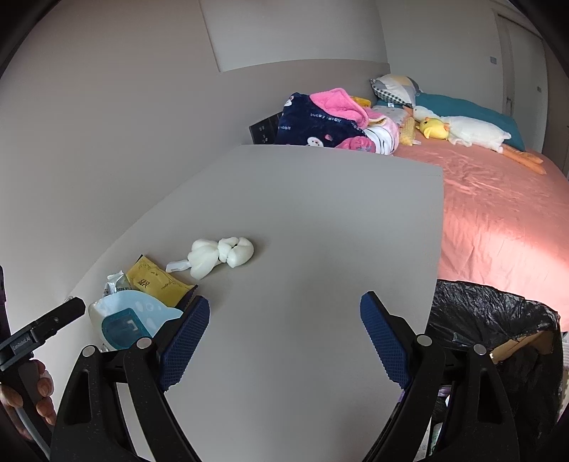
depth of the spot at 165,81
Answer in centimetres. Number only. 32.1
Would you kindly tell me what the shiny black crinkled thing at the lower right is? It appears to be a black plastic bag lining a bin.
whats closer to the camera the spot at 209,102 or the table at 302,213 table at 302,213
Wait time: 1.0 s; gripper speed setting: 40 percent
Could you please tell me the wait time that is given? The wait time given is 1.0 s.
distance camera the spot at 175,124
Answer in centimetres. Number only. 38.7
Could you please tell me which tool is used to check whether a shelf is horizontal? A spirit level
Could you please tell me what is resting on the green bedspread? The bedspread is actually pink or coral rather than green, and pillows and a yellow plush toy are resting on it.
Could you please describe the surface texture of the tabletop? The tabletop looks smooth and plain, with no visible pattern.
